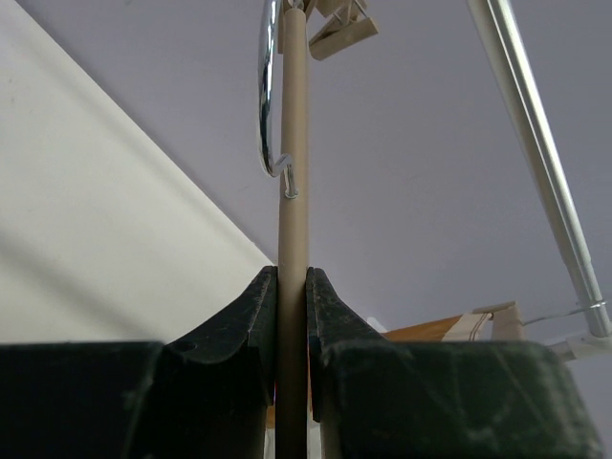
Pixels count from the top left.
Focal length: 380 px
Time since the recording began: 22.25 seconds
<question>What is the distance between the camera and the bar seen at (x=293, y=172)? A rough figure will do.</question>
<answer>approx. 14 cm</answer>
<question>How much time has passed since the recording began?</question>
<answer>22.25 seconds have passed since the recording began.</answer>
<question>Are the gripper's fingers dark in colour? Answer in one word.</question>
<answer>Yes</answer>
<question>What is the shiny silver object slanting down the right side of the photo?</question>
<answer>It is a straight metal bar or tube.</answer>
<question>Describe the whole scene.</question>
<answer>Two dark gripper fingers come in from the bottom of the photo, on either side of a long, upright tan piece with a curved chrome part attached to it. A slanted silver tube is on the right, with some brown and tan pieces near its lower end. The background is a plain pale surface meeting a greyish one along a diagonal edge.</answer>
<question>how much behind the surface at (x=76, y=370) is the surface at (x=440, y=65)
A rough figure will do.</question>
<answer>approx. 46 cm</answer>
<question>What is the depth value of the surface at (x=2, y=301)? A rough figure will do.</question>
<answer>approx. 35 cm</answer>
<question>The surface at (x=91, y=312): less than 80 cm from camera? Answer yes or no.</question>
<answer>yes</answer>
